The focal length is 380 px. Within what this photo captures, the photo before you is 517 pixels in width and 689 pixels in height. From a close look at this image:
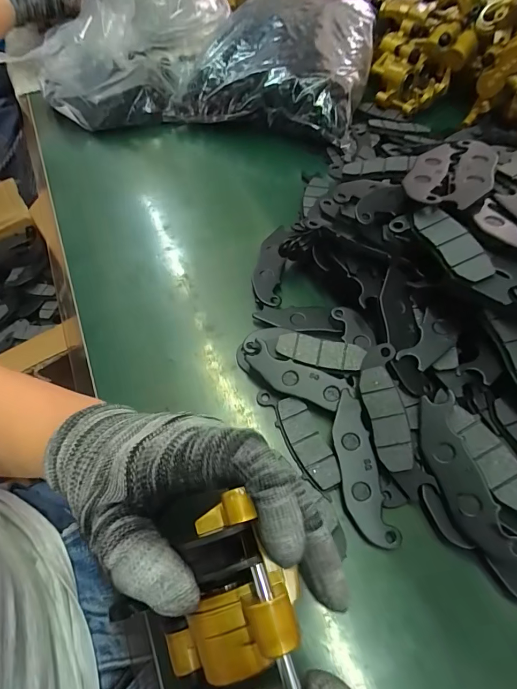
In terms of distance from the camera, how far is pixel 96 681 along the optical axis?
0.202 m

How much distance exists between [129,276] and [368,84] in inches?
17.08

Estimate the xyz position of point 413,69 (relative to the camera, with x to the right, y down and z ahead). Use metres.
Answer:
(0.189, -0.335, 0.489)

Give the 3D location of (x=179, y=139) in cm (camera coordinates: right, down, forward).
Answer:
(-10.9, -28.0, 53.1)

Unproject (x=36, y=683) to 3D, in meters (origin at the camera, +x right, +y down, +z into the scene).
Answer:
(-0.106, 0.162, 0.172)

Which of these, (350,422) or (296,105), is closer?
(350,422)

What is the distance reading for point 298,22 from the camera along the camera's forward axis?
1.564 ft

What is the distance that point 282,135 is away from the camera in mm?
492

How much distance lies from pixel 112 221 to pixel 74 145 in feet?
0.671

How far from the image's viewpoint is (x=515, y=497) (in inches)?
9.39

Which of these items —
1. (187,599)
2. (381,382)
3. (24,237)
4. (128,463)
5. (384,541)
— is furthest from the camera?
(24,237)

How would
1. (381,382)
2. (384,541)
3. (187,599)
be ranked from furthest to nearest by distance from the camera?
(381,382), (384,541), (187,599)

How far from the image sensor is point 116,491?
6.27 inches

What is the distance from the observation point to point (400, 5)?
53.1 cm

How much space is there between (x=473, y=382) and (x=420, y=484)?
8.2 centimetres

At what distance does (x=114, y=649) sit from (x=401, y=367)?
26.0 cm

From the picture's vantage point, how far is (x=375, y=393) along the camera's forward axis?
27.4 centimetres

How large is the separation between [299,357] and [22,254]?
1.708ft

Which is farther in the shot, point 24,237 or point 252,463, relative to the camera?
point 24,237

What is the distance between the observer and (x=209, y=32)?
506mm

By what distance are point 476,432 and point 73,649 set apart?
0.924 ft

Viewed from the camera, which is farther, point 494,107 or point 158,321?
point 494,107

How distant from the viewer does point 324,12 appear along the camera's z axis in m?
0.491
